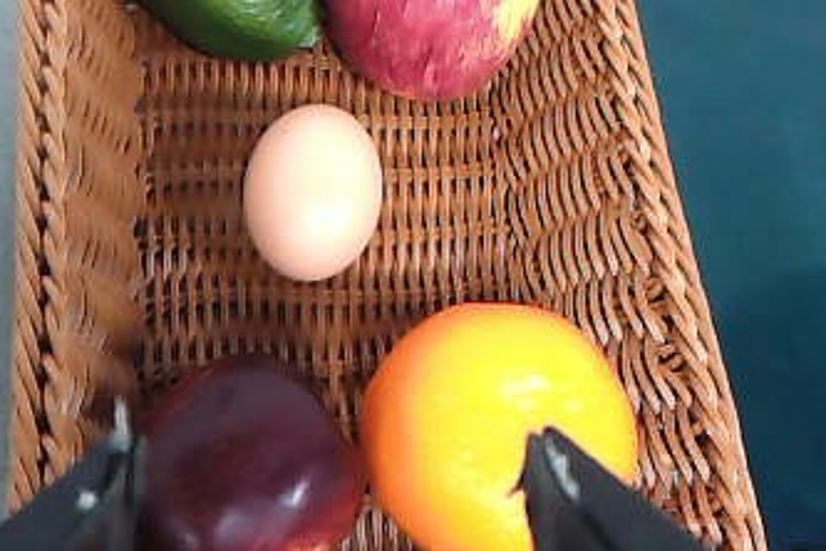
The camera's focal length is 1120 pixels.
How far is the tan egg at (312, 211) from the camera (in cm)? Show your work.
Real size ≈ 5.7 cm
Opposite edges: (312, 105), (312, 279)
Apparent size = 279 − 105 = 174 px
Distance = focal length × real size / apparent size = 1120 × 5.7 / 174 = 36.7 cm
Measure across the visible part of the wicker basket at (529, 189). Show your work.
Real size ≈ 19.7 cm
Opposite edges: (18, 165), (670, 175)
Apparent size = √((670 − 18)² + (175 − 165)²) = 652 px
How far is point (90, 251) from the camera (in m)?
0.325
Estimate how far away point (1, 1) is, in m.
0.404
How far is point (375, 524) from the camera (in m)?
0.341
